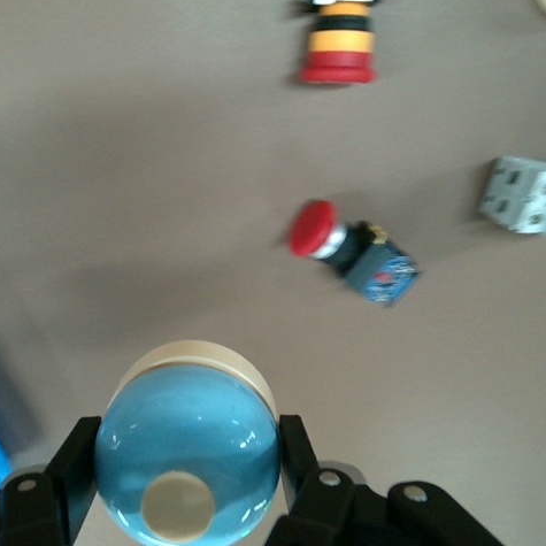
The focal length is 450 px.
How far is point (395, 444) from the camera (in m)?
0.383
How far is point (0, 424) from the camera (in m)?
0.362
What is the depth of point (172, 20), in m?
0.238
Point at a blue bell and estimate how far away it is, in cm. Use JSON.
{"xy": [187, 448], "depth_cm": 12.1}
